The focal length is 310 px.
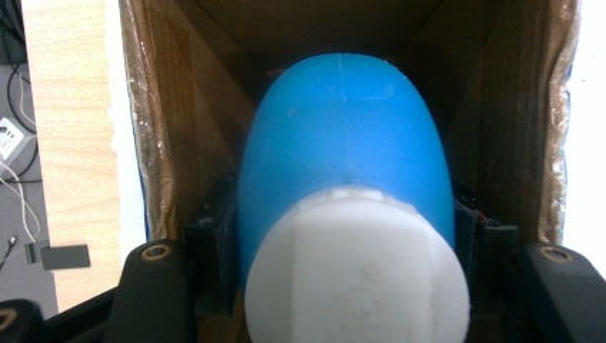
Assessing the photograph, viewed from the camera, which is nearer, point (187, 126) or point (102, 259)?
point (187, 126)

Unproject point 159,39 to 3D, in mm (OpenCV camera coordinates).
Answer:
(-38, -35, 81)

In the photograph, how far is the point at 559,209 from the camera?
61 millimetres

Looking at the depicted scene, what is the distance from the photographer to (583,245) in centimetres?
22.9

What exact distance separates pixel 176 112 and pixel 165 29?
0.094 ft

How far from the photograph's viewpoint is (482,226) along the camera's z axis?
70 mm

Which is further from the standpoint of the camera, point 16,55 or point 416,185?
point 16,55

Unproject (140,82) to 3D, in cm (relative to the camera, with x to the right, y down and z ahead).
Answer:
(-3.9, -2.1, 7.4)

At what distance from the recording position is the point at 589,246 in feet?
0.750

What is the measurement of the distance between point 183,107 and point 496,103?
0.087 metres

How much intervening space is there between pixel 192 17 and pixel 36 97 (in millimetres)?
267

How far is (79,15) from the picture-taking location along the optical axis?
0.259m

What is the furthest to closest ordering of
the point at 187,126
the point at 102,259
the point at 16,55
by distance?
the point at 16,55 → the point at 102,259 → the point at 187,126

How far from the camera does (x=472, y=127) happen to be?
0.286 ft

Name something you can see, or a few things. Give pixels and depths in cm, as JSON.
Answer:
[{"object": "blue bottle", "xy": [343, 135], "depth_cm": 6.8}, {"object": "white cap", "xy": [353, 275], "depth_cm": 5.4}]

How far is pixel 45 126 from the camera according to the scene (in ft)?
0.895

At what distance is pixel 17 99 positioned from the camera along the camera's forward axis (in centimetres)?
97.0

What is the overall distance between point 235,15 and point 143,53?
0.035m
